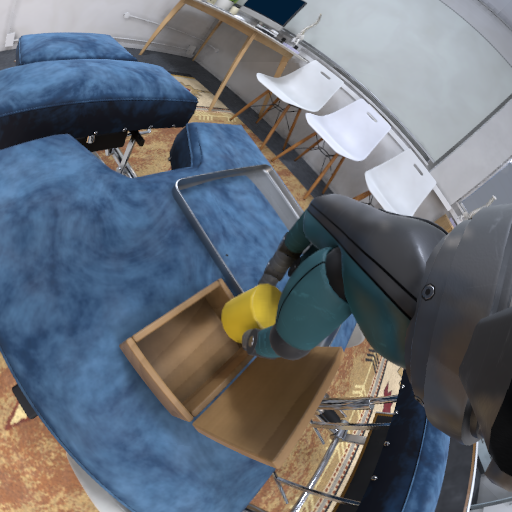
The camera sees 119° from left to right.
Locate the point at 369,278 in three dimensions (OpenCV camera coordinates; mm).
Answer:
(32, 6, 65)

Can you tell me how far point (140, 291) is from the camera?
0.698 ft

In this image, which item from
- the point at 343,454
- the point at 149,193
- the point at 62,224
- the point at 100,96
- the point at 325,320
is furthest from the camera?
the point at 343,454

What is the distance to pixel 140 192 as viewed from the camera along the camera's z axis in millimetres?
257

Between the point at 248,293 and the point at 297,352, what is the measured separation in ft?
0.25

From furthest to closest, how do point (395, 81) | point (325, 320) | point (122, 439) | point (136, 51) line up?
point (136, 51), point (395, 81), point (122, 439), point (325, 320)

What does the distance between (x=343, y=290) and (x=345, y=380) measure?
1.17 m

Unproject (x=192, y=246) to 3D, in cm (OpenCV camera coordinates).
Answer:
(-7.1, -1.1, 27.2)

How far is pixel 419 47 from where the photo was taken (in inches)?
44.96

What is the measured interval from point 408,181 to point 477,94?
1004 mm

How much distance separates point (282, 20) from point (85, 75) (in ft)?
6.49

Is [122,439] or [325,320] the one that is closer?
[325,320]

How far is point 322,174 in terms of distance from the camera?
5.225 feet

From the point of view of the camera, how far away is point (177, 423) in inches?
7.08

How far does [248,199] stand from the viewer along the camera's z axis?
37.6 cm

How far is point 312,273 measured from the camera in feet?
0.30

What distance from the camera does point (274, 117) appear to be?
2.18 m

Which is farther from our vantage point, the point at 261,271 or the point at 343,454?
the point at 343,454

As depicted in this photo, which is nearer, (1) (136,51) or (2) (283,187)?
(2) (283,187)

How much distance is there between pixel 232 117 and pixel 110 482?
2080mm

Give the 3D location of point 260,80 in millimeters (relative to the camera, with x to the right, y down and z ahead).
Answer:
(31, -1225, 1428)

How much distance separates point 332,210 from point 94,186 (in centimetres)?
24.4

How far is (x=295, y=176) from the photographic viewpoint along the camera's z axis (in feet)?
6.09
